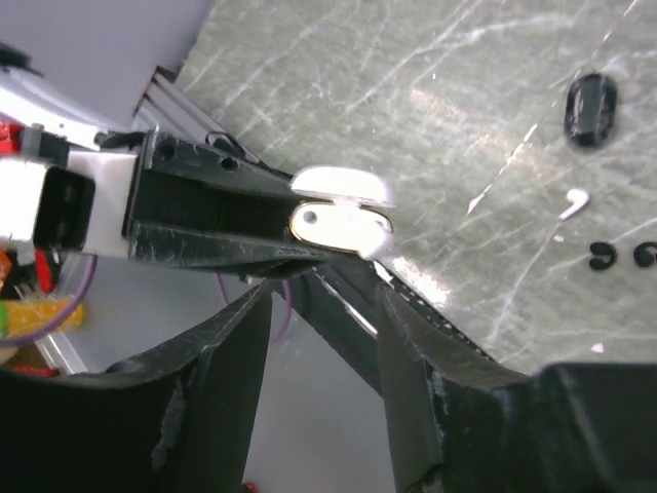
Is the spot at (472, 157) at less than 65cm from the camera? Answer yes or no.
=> yes
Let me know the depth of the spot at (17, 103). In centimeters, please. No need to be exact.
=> 37cm
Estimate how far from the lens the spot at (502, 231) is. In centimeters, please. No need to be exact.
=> 41cm
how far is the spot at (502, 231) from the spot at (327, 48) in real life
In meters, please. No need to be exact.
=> 0.32m
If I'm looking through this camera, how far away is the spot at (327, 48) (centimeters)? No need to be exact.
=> 52cm
